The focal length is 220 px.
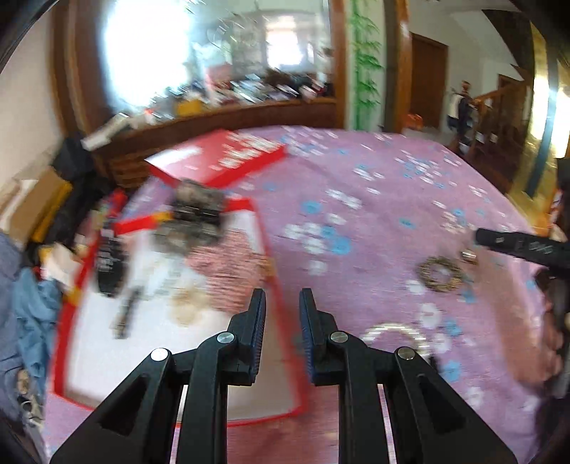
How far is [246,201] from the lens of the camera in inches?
11.64

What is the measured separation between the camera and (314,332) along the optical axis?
8.1 cm

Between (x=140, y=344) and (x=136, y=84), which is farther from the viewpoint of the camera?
(x=136, y=84)

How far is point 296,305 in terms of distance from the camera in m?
0.206

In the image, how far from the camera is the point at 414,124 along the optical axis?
10.084ft

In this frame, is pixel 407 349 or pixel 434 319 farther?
pixel 434 319

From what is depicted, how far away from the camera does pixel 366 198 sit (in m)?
0.333

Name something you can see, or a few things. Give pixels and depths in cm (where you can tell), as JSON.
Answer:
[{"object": "red box lid", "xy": [221, 160], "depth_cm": 38.5}, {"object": "gold-brown bracelet", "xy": [440, 273]}, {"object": "red-rimmed white tray", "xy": [89, 361]}, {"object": "pearl bracelet", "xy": [395, 332]}]

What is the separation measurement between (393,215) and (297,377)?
26.1cm

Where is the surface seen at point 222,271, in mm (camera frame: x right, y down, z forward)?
(-58, 31, 201)

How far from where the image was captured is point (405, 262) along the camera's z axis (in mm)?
234

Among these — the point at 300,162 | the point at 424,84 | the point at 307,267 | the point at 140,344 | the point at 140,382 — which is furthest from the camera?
the point at 424,84

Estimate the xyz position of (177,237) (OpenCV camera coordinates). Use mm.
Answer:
(-117, -1, 224)

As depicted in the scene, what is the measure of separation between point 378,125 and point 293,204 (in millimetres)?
801

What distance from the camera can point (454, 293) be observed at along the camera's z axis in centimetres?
19.3

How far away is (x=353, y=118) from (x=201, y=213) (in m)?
0.861

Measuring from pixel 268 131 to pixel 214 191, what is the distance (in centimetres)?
41.0

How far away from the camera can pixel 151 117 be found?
25.73 inches
